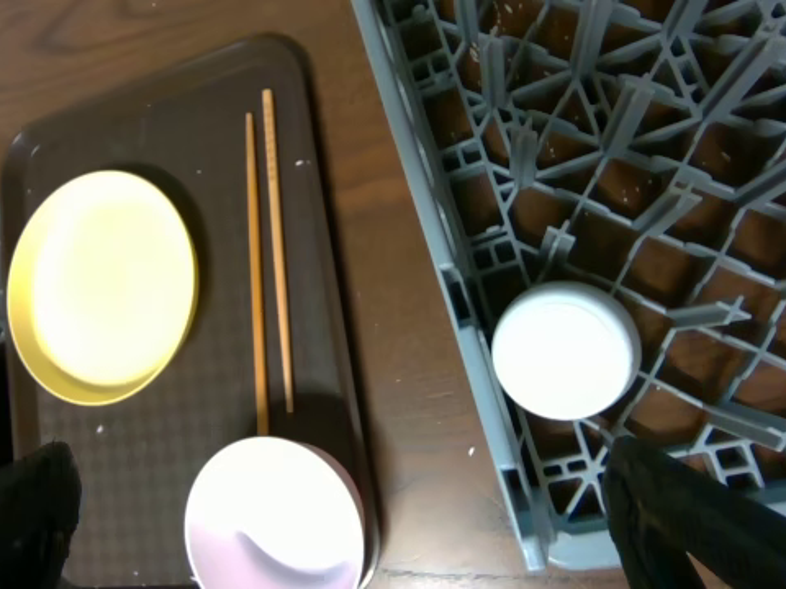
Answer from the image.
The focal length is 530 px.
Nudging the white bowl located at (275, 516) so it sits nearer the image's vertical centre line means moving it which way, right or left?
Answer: Right
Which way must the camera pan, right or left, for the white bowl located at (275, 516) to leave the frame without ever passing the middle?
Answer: Right
